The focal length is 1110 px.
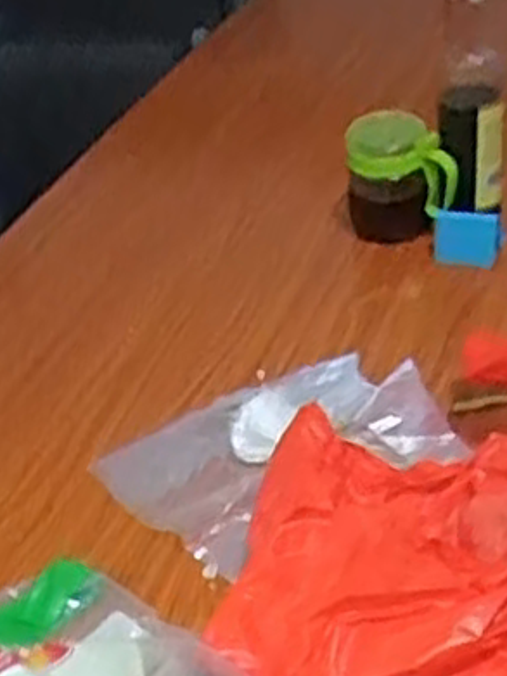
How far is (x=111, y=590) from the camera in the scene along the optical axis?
0.758 m

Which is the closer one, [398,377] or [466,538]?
[466,538]

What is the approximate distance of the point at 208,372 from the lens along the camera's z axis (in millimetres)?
1179

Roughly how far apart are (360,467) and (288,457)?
0.169ft

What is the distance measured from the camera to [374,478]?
2.497 ft

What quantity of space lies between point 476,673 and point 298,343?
56.8cm

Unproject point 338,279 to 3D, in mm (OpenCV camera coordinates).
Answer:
(87, -58, 1150)

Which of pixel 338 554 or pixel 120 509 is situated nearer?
pixel 338 554

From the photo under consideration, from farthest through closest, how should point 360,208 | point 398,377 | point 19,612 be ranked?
point 360,208
point 398,377
point 19,612

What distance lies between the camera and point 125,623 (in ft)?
2.455

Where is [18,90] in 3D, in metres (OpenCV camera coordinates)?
(-0.430, -0.446, 2.160)

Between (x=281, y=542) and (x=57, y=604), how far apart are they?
0.167 meters

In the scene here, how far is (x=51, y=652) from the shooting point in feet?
1.749

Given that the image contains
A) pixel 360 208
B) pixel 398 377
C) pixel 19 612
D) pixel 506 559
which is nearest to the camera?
pixel 506 559

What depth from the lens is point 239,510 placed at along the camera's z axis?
0.825 meters

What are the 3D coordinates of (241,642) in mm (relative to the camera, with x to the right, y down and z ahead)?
(-8, 186, 665)

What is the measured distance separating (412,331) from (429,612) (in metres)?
0.469

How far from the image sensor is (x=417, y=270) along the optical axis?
3.437 feet

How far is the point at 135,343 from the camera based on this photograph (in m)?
1.190

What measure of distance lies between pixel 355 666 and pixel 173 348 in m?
0.605

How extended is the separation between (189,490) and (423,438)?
18.4cm

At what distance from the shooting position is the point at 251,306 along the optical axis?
117.3 centimetres
